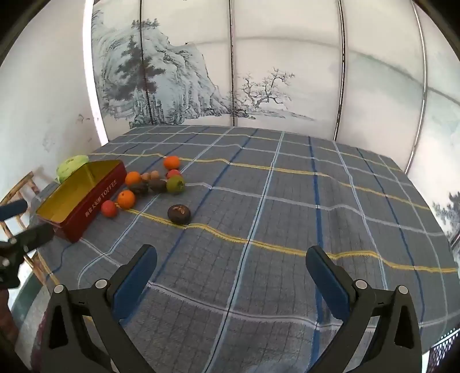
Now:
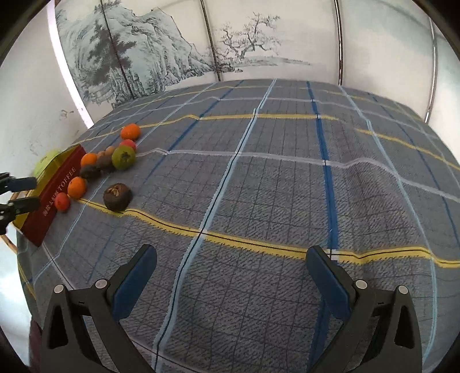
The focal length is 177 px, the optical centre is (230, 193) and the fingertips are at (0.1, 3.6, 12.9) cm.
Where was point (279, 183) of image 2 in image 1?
[290, 217]
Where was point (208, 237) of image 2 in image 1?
[254, 243]
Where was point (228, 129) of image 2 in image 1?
[254, 177]
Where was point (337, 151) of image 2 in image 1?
[325, 199]
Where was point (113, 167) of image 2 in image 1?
[164, 190]
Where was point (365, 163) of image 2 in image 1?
[341, 208]
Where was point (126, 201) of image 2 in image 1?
[188, 218]
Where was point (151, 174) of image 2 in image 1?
[203, 202]
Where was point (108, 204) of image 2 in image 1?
[175, 218]
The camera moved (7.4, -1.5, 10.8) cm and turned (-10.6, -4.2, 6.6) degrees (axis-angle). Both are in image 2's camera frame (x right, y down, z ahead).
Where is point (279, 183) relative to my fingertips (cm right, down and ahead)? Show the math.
In image 1: (290, 217)
Lens distortion: too large to triangulate
Depth ≈ 16.4 cm
Right of the camera ≈ 4.7 cm
Down from the camera ≈ -1.0 cm
From the fingertips = (right, down, depth) - fingertips = (4.7, -1.0, 16.4) - (0.1, 3.6, 12.9) = (4.6, -4.6, 3.5) cm
Would the fingertips close on that exact spot? no
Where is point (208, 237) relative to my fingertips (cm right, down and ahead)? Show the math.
In image 1: (254, 243)
Lens distortion: small
With the camera's turn undone = (254, 243) rotated by (10.6, 4.2, -6.6) degrees = (270, 206)
Parallax in x = 270 - 208 = 62 px
Pixels from centre = 270 - 230 = 40 px
Depth = (focal length × move right - pixels from centre × move ahead) / parallax = (177 × 7.4 - 40 × 10.8) / 62 = (1309.8 - 432) / 62 = 877.8 / 62 = 14.2 cm
Right of the camera = (x - centre x) × depth / focal length = (208 - 230) × 14.2 / 177 = -1.8 cm
Down from the camera = (y - centre y) × depth / focal length = (237 - 193) × 14.2 / 177 = 3.5 cm
From the fingertips = (right, down, depth) - fingertips = (-1.8, 3.5, 14.2) - (0.1, 3.6, 12.9) = (-1.9, -0.1, 1.3) cm
Would the fingertips close on that exact spot? maybe
